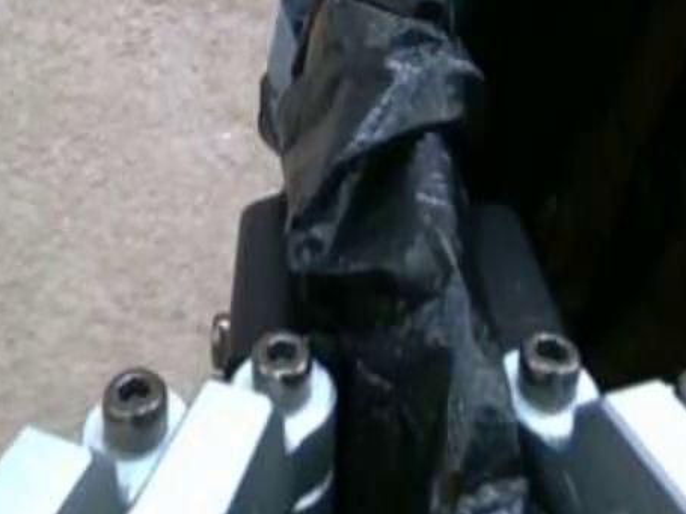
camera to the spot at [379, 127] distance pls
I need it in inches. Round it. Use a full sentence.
The range from the camera to the spot at [379, 127] is 4 in.

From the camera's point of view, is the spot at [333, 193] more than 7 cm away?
Yes.

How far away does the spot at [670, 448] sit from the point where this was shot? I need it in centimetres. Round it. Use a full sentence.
The spot at [670, 448] lies at roughly 8 cm from the camera.

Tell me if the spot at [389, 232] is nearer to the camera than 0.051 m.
No.

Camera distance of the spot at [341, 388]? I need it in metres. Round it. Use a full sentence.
The spot at [341, 388] appears at a camera distance of 0.10 m.

